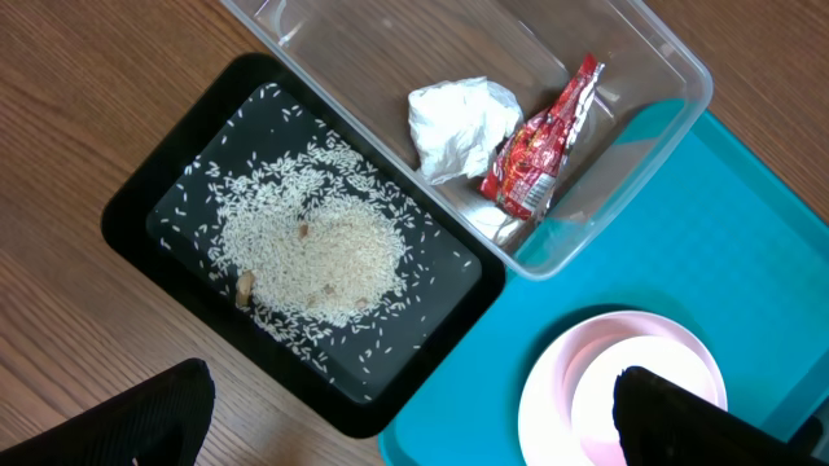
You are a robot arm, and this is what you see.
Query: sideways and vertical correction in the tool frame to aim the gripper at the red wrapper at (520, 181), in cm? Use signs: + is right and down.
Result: (+8.0, +3.5)
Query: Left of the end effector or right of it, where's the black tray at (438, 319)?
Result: right
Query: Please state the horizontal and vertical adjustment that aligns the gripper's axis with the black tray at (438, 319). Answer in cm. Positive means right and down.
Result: (+1.9, +15.6)
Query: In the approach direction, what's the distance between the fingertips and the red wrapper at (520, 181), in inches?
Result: 9.5
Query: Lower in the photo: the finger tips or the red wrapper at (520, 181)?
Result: the finger tips
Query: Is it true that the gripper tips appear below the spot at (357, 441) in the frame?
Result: no
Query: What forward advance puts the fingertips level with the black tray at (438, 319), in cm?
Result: 22.7
